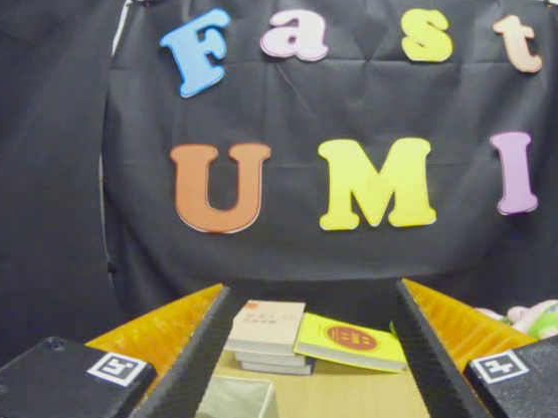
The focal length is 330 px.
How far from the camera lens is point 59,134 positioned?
0.923m

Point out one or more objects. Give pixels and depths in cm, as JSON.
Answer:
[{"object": "yellow book", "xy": [351, 341], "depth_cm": 68.5}, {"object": "plush toy", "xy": [542, 316], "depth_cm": 60.5}]

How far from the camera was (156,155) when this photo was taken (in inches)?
44.37

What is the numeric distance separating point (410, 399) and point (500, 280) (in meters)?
0.667

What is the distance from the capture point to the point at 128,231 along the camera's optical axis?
1127 millimetres

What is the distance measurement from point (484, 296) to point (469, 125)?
0.686 meters

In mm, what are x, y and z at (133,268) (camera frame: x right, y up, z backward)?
(-538, -267, -1125)

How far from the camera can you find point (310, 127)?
1037mm

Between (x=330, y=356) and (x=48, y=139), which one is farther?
(x=48, y=139)

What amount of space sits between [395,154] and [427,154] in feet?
0.356

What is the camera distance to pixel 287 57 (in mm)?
1049

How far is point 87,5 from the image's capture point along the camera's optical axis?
922mm

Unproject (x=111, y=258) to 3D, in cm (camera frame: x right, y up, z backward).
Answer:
(-63.4, -23.4, -112.8)

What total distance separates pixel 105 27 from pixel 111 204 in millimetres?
837

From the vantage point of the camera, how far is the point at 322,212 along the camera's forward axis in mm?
1016

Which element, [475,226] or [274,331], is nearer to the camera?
[274,331]

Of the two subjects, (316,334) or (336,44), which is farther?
(336,44)

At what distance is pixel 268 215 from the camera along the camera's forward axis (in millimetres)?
1042
